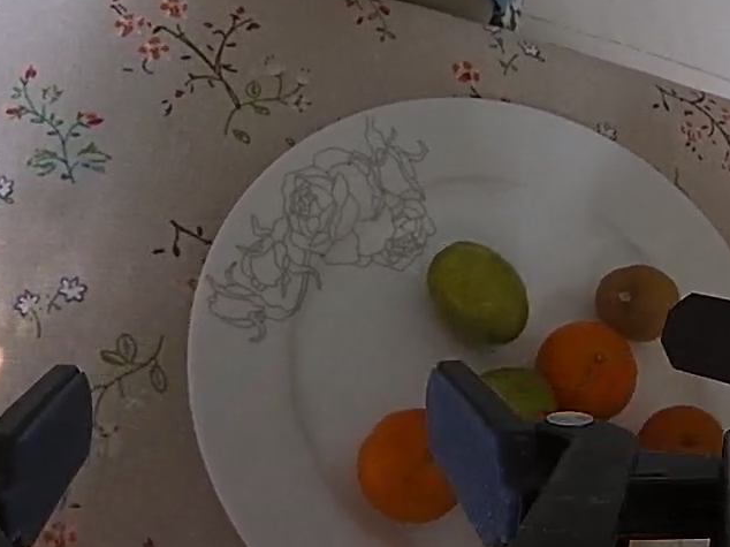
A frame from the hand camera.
**If you spun the picture half a turn, which of the orange at column 398, row 478 or the green fruit at column 476, row 291 would sit higher in the frame?**
The orange

**Because of the green fruit at column 476, row 291, which side of the frame is the safe lane, right or left?**
Left

